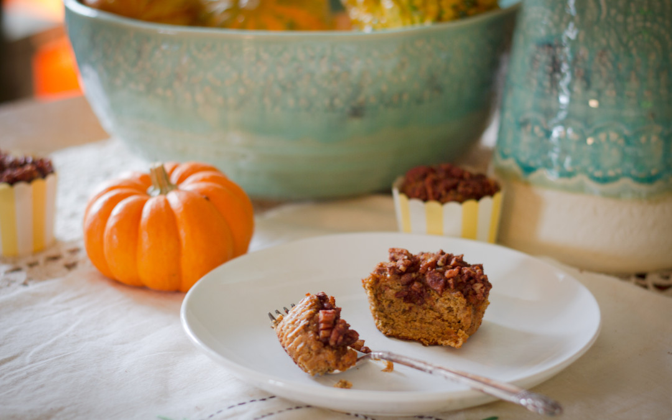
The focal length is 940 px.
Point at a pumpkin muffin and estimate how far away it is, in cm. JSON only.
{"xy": [428, 296], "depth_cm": 43.1}
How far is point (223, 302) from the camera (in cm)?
45.1
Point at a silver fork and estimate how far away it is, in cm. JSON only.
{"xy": [470, 380], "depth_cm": 37.7}
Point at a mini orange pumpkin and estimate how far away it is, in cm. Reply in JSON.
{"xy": [167, 225], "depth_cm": 47.7}
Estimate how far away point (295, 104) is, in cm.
53.8
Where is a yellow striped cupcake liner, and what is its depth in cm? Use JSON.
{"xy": [448, 216], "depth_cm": 50.9}
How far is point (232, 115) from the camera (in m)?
0.544
